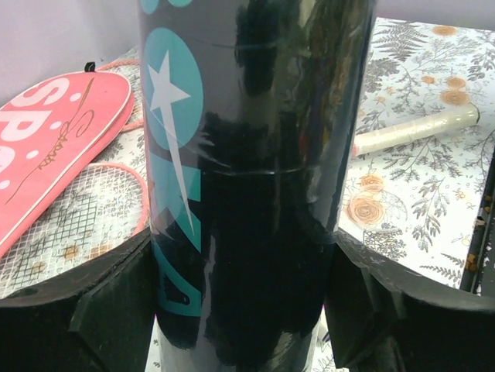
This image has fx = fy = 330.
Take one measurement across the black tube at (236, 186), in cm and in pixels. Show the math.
Actual span ≈ 5.5 cm
Edge pixels: (149, 186), (342, 186)
Apparent span = 342 − 149 = 193 px
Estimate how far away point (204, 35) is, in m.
0.070
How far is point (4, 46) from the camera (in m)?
0.554
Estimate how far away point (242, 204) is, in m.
0.084
